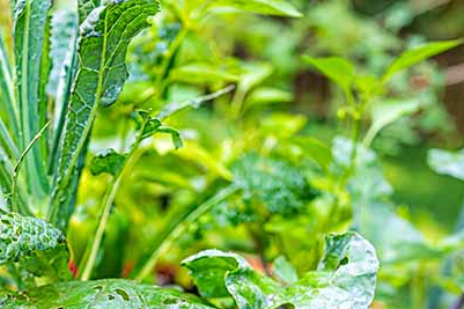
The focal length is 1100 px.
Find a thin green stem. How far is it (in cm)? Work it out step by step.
Pixel: (108, 212)
Endpoints: (82, 279), (137, 142)
Size in the image = √((137 - 82)² + (279 - 142)²) = 148 px
True size ≈ 12.7 cm
Distance from the camera = focal length × true size / size in the image = 1100 × 12.7 / 148 = 94.4 cm
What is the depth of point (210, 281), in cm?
87.8
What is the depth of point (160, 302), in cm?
80.8
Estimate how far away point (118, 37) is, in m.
0.803
